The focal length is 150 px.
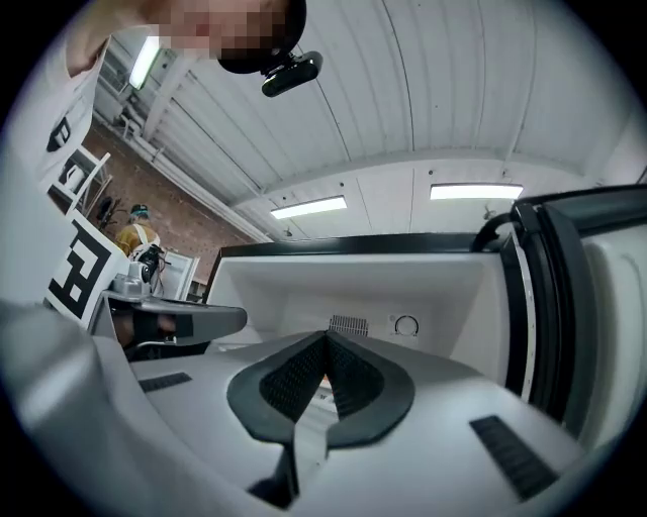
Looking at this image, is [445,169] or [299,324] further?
[445,169]

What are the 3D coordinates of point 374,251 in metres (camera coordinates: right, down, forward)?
(0.048, -0.005, 0.143)

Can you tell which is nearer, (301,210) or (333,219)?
(301,210)

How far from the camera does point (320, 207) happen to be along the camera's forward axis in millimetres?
1981

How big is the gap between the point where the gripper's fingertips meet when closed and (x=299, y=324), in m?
0.274

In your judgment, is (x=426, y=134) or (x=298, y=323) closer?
(x=298, y=323)

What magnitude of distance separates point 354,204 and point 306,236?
1599 mm

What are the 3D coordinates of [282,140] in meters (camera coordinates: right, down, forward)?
(-0.493, -1.365, 1.497)

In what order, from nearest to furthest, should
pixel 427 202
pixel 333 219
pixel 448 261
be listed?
pixel 448 261 → pixel 427 202 → pixel 333 219

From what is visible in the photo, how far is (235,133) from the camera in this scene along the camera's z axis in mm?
1398

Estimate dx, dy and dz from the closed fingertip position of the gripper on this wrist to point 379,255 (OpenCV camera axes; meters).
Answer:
(0.059, -0.054, 0.033)

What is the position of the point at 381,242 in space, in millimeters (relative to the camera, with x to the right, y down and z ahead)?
(55, -14, 143)

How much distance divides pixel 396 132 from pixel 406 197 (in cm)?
98.7

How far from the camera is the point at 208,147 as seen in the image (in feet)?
5.154

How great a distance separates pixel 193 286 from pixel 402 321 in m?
2.891

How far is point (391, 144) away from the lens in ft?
4.427

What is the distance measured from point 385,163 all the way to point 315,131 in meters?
0.821

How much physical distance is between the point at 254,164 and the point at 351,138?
4.441 ft

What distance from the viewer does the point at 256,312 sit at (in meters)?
0.293

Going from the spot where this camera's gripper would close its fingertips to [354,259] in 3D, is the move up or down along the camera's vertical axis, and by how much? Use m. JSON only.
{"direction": "up", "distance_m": 0.051}

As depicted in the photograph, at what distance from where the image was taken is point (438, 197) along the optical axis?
1.413m

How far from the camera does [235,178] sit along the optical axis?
2115 mm

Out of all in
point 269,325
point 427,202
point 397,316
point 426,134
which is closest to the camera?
point 397,316

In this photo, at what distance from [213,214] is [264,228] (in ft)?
4.090

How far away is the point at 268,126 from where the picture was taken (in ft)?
4.377

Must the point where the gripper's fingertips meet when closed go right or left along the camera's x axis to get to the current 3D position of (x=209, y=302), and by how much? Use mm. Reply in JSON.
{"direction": "left", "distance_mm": 185}

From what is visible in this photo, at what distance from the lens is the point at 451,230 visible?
7.976 feet
